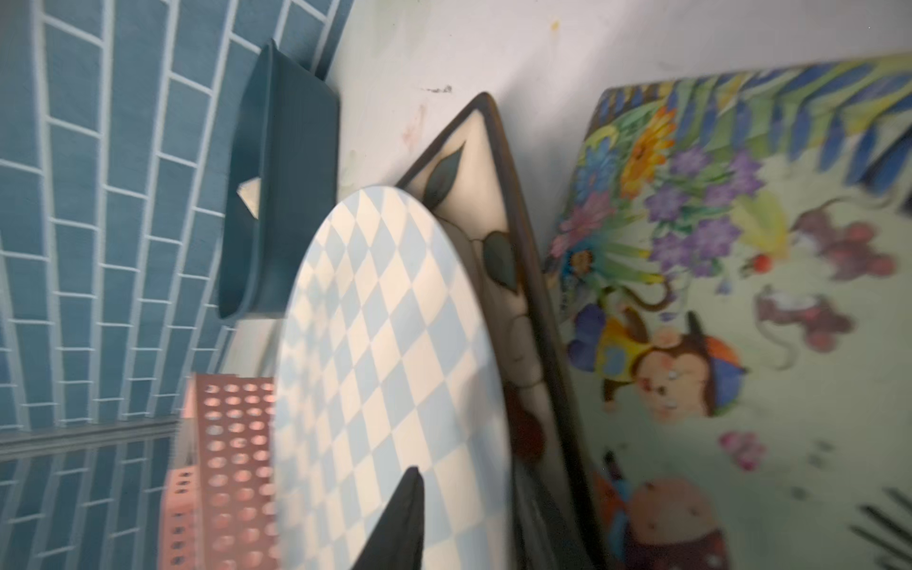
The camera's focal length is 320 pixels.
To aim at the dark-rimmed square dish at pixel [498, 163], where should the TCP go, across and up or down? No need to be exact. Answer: 1 cm right, 8 cm up
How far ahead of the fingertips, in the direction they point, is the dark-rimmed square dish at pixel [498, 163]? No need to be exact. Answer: 6 cm
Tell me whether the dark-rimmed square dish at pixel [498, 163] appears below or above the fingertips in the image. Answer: above
